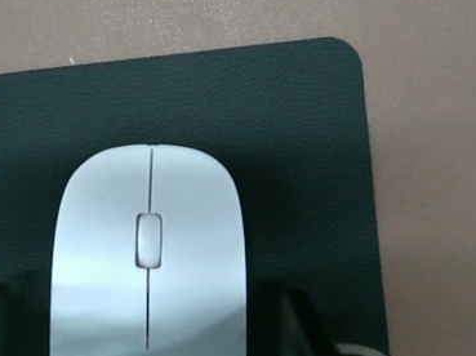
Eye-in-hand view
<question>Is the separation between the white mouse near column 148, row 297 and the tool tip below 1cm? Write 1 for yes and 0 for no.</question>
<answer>0</answer>
